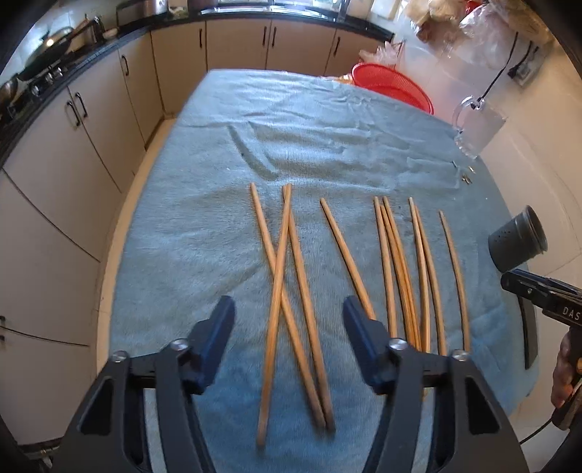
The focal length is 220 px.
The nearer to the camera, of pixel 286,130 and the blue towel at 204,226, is the blue towel at 204,226.
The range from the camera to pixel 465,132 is 36.5 cm.
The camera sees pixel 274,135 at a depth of 27.2 cm.
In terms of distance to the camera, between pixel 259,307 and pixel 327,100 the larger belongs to pixel 327,100.
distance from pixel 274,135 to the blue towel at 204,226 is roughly 15.7 cm
